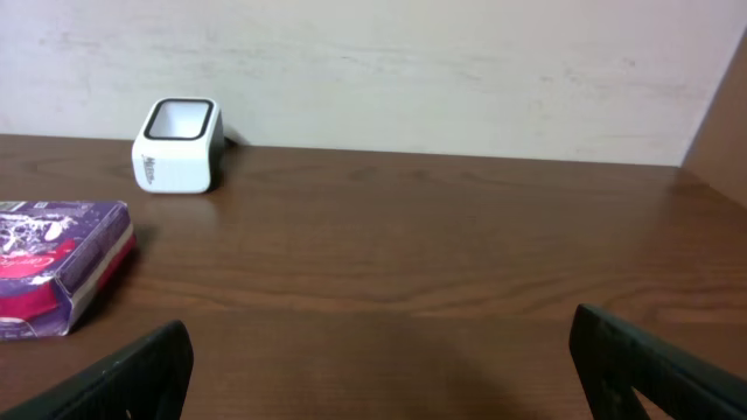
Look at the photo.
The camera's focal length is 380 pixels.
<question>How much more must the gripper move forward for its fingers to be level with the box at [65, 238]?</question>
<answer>Approximately 181 mm.</answer>
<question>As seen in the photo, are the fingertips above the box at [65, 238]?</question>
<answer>No.</answer>
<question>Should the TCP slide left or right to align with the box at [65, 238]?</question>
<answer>Left, that's it.</answer>
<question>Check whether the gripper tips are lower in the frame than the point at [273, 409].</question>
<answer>No.</answer>
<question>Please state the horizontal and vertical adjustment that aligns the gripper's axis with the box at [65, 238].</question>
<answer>Move the gripper 236 mm left and 70 mm down.</answer>
